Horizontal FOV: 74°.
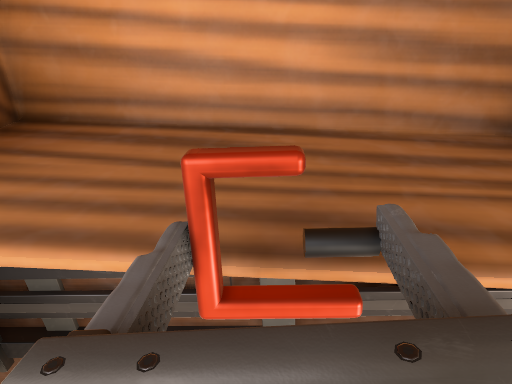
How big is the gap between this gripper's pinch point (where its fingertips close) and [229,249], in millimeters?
62

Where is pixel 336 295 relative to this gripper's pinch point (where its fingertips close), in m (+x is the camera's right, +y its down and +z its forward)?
(0.026, 0.031, 0.002)

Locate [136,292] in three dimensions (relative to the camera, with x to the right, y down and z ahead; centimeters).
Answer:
(-3.9, 3.3, 11.3)

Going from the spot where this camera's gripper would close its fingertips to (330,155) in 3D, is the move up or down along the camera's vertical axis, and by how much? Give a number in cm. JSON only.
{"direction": "up", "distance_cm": 5.8}

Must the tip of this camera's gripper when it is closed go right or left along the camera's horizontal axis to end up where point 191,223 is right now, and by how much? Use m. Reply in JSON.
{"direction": "left", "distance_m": 0.040}

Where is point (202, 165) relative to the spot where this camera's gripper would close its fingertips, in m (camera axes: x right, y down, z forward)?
(-0.034, -0.030, -0.024)

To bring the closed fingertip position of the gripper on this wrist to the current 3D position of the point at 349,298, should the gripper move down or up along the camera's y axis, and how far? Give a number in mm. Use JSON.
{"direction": "down", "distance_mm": 32}

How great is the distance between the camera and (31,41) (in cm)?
42.4

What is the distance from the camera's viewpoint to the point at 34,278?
0.563 metres

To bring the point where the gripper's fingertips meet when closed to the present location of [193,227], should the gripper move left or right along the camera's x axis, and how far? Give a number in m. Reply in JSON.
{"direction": "left", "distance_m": 0.040}

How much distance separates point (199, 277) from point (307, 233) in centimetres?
5.4

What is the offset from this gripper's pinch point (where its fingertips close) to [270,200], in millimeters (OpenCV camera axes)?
(-1, -12, 113)

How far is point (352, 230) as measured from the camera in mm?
154

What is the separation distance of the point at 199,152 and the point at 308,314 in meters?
0.092

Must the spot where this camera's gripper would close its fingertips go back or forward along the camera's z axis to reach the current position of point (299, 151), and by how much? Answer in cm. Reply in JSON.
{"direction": "back", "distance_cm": 2.4}

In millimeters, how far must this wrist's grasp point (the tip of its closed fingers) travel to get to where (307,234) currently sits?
14

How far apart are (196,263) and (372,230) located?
8.1 cm

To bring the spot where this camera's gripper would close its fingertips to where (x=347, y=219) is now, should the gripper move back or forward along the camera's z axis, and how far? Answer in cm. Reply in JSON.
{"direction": "forward", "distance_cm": 8.8}

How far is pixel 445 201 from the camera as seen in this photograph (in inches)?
11.01

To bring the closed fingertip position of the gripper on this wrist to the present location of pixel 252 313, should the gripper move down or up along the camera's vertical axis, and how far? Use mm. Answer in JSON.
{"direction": "down", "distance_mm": 39}
